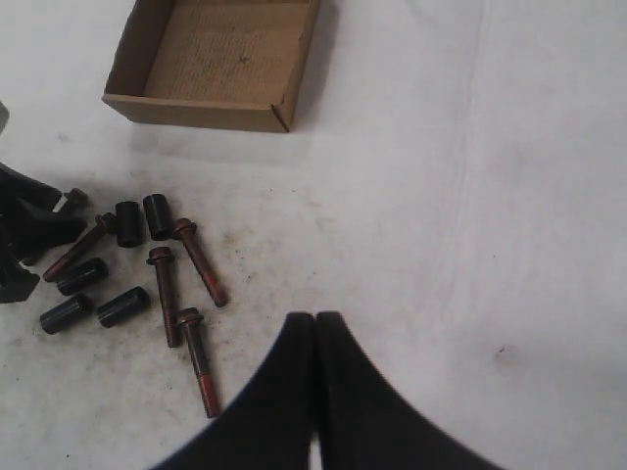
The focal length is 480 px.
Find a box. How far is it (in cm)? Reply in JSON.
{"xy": [201, 112], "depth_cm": 37.6}
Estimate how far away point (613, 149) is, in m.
0.320
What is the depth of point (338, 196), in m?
0.357
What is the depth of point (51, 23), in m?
0.496
